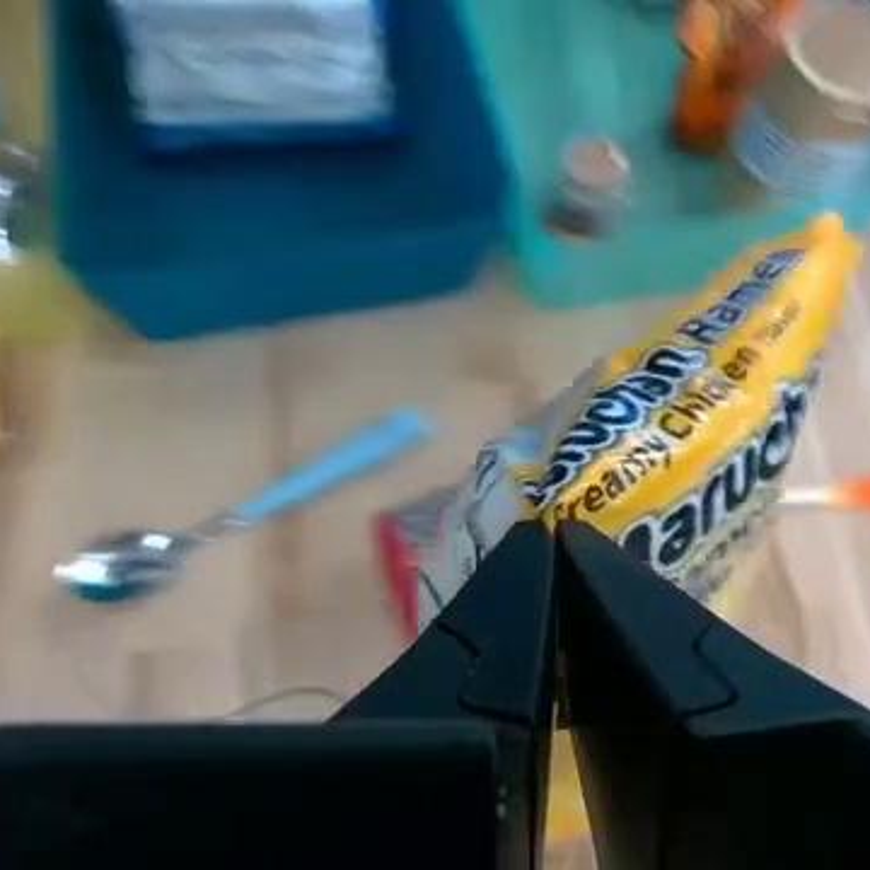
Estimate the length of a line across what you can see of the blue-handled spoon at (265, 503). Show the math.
Real size ~ 15.3 cm
Opposite edges: (69, 587), (425, 436)
Apparent size = sqrt((425 - 69)**2 + (587 - 436)**2) = 387 px
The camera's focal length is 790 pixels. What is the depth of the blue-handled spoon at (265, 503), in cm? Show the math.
Distance from the camera = focal length * real size / apparent size = 790 * 15.3 / 387 = 31.2 cm
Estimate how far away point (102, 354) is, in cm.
35.6
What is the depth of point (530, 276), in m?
0.36
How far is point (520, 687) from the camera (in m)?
0.06
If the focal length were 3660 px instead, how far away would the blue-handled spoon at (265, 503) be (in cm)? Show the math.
Distance from the camera = focal length * real size / apparent size = 3660 * 15.3 / 387 = 144.7 cm
